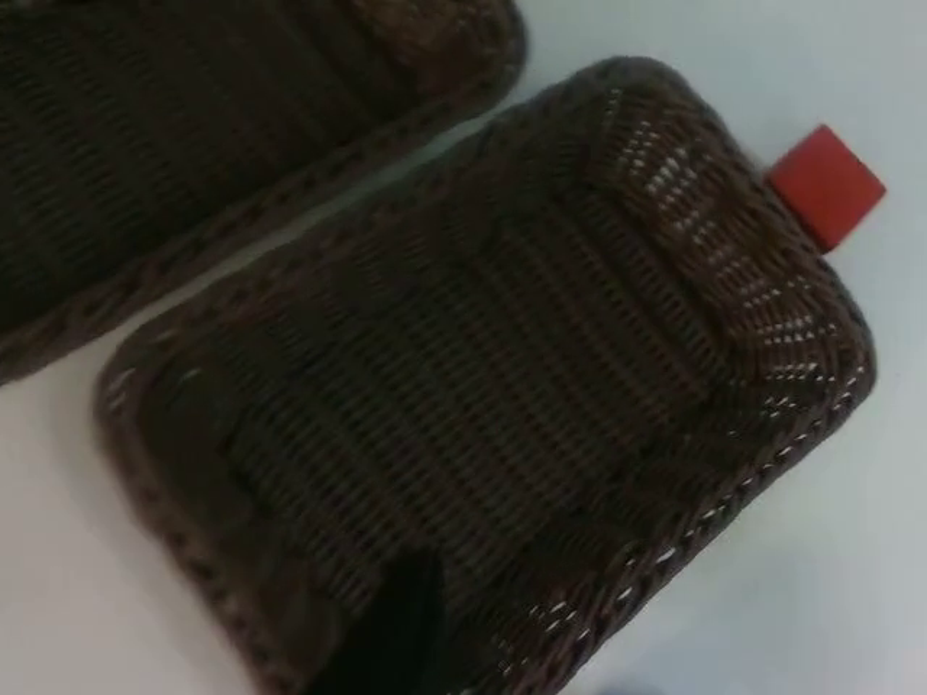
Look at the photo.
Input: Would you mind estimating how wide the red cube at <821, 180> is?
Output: Around 5 cm.
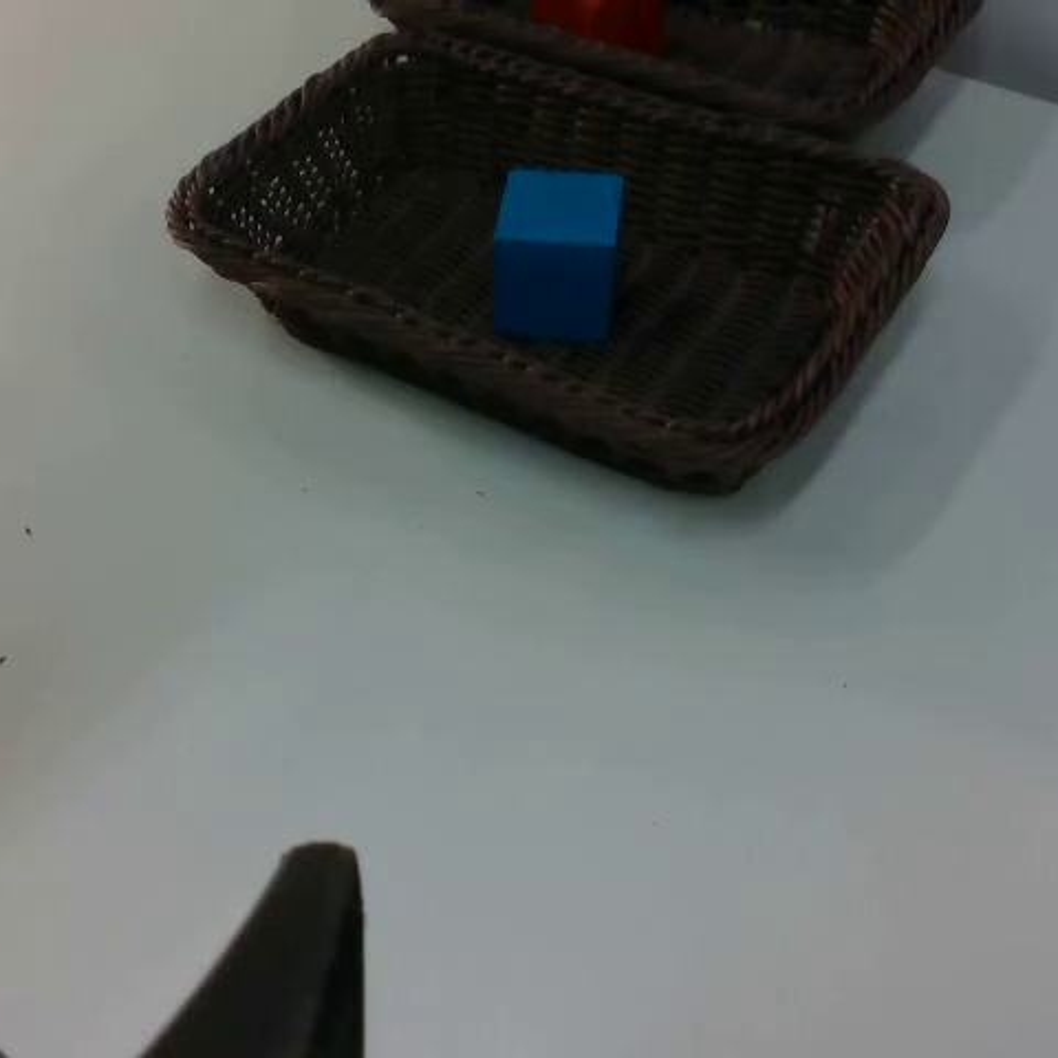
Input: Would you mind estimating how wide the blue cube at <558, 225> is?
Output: Around 5 cm.
